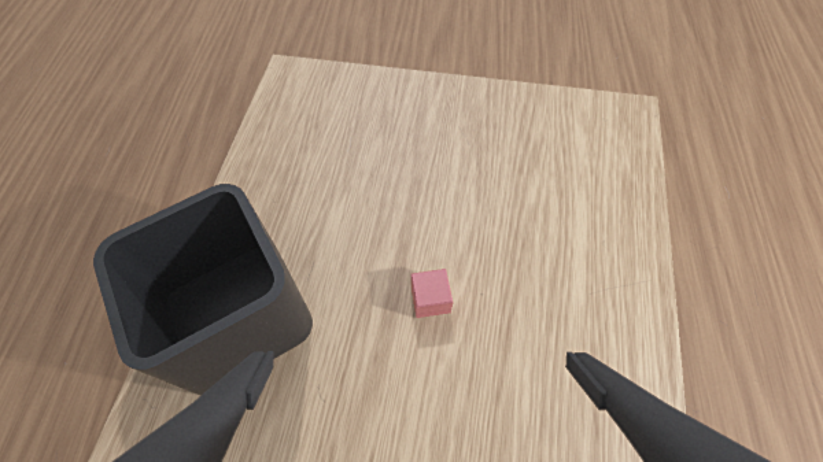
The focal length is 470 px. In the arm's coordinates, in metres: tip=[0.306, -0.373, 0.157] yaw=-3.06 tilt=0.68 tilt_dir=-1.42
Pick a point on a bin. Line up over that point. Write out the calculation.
Bin: pixel (196, 288)
Where the gripper would land if it went straight down: (416, 423)
Error right in the image ~ -0.159 m
Error up in the image ~ 0.092 m
Image right, in the arm's axes = (cos(yaw), sin(yaw)) = (cos(-3.06), sin(-3.06)) = (-0.997, -0.082)
Image up, in the arm's axes = (-sin(yaw), cos(yaw)) = (0.082, -0.997)
Move = error right * image right + error up * image up = -0.159 * (-0.997, -0.082) + 0.092 * (0.082, -0.997) = (0.166, -0.079) m
New position = tip + move = (0.306, -0.373) + (0.166, -0.079) = (0.472, -0.452) m
Distance to move = sqrt(0.166**2 + (-0.079)**2) = 0.184 m
Lined up already (within 0.02 m)? 0.184 >= 0.02, so no
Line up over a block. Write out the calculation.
Block: pixel (431, 292)
Where the gripper would land if it went straight down: (416, 423)
Error right in the image ~ 0.013 m
Error up in the image ~ 0.078 m
Image right, in the arm's axes = (cos(yaw), sin(yaw)) = (cos(-3.06), sin(-3.06)) = (-0.997, -0.082)
Image up, in the arm's axes = (-sin(yaw), cos(yaw)) = (0.082, -0.997)
Move = error right * image right + error up * image up = 0.013 * (-0.997, -0.082) + 0.078 * (0.082, -0.997) = (-0.007, -0.079) m
New position = tip + move = (0.306, -0.373) + (-0.007, -0.079) = (0.299, -0.452) m
Distance to move = sqrt((-0.007)**2 + (-0.079)**2) = 0.079 m
Lined up already (within 0.02 m)? 0.079 >= 0.02, so no
